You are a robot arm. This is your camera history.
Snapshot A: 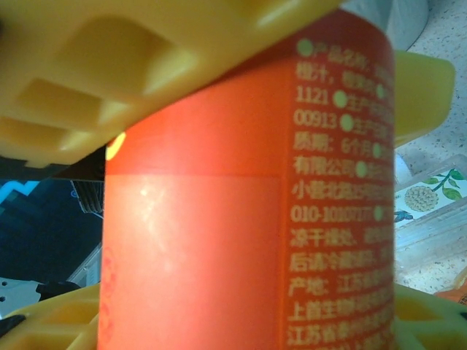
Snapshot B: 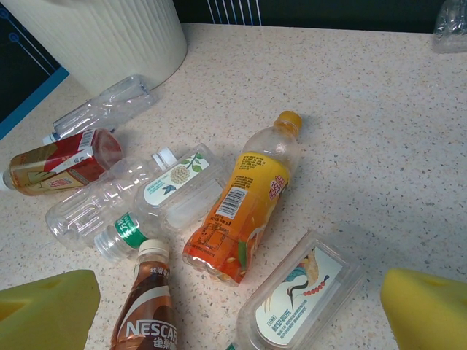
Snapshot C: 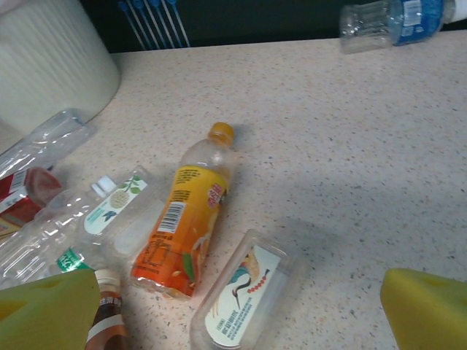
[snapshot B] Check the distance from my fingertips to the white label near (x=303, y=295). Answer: The gap from the gripper tips to the white label near (x=303, y=295) is around 141 mm.
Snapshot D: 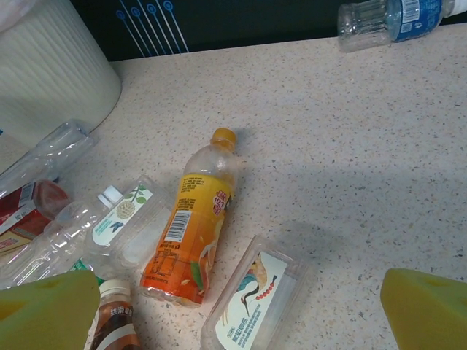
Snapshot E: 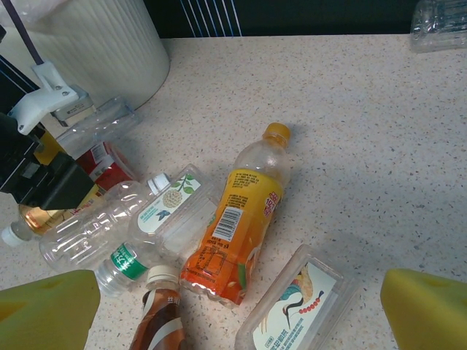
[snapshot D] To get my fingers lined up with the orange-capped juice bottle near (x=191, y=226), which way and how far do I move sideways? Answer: Taken left-right from the claw, the orange-capped juice bottle near (x=191, y=226) is located 43 mm to the left.
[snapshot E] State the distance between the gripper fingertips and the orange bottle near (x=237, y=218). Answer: The gap between the jaw tips and the orange bottle near (x=237, y=218) is about 176 mm.
